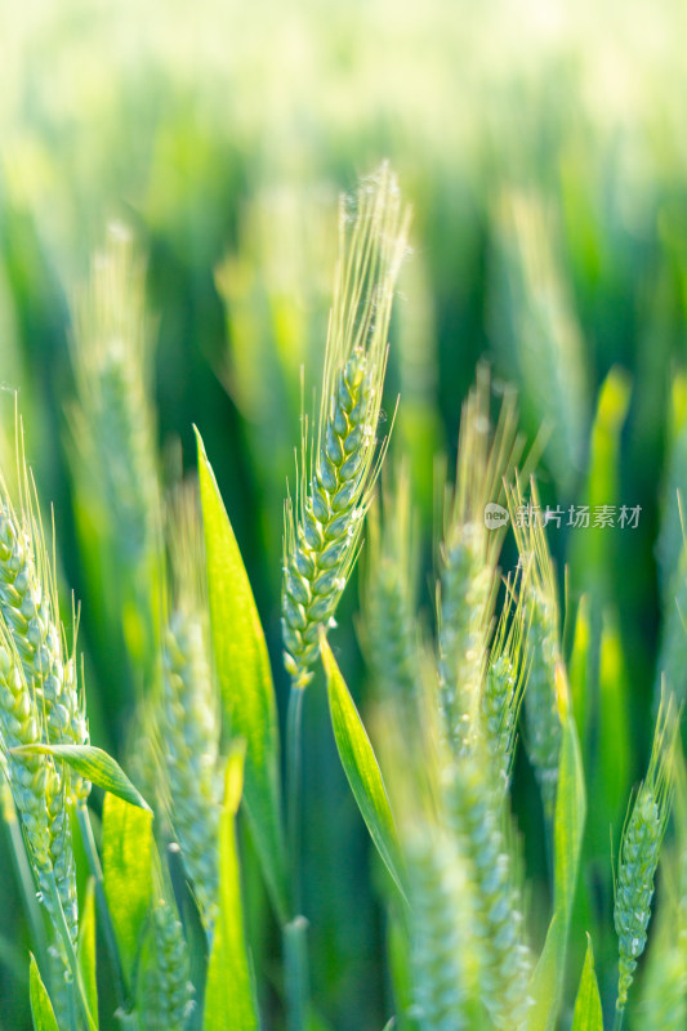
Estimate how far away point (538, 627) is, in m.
0.922
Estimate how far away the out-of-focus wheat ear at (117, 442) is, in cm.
100.6
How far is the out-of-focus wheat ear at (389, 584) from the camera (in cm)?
94.1
